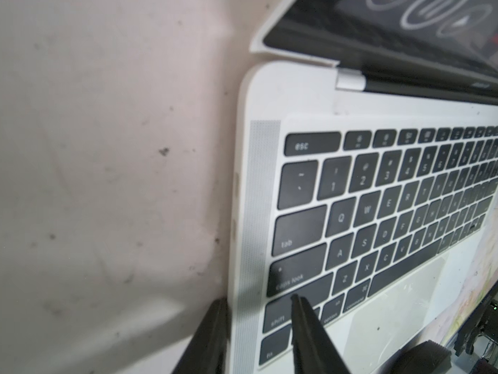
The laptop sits 9 centimetres from the gripper's fingertips.
